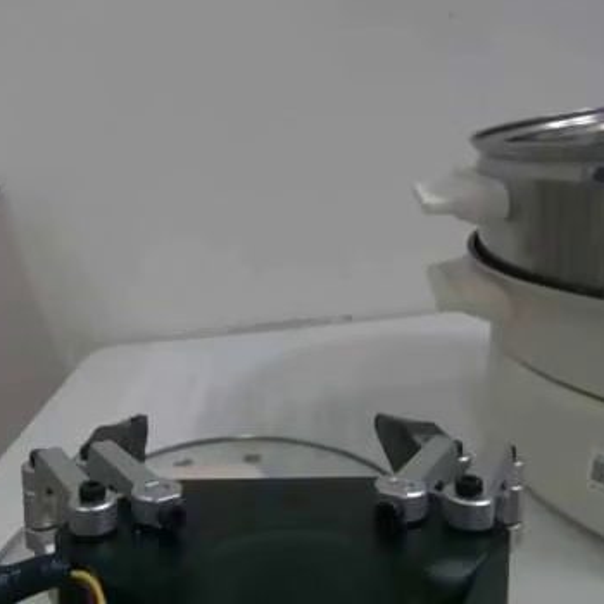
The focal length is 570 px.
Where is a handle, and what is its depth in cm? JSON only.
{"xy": [466, 194], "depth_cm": 32.2}
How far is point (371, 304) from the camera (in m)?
0.682
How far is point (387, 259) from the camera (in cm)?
66.5
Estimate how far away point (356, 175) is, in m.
0.642
